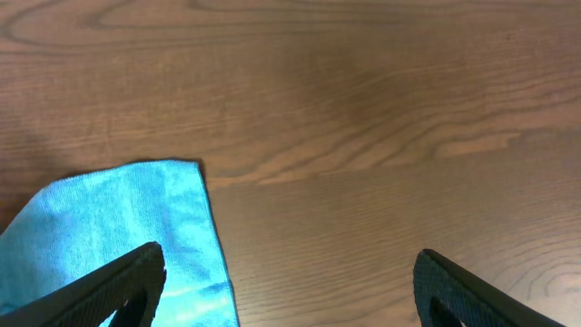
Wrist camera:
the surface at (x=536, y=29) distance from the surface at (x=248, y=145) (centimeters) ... 43
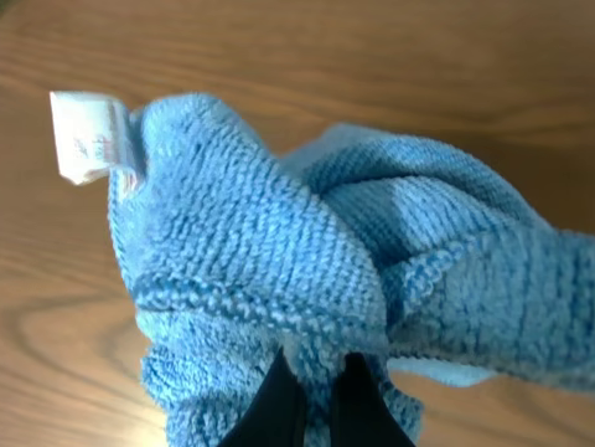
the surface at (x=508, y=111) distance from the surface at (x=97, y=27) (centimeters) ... 41
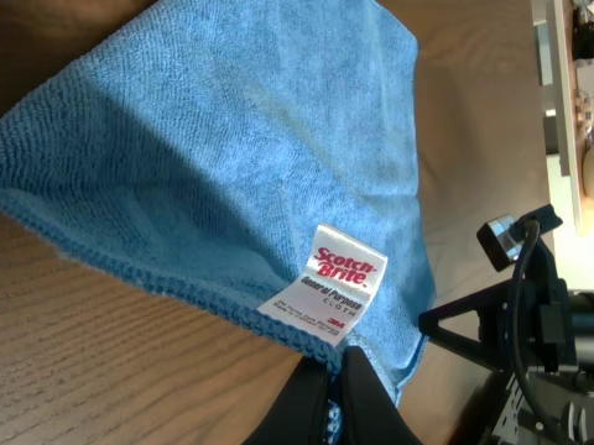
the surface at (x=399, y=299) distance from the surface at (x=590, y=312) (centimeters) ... 14
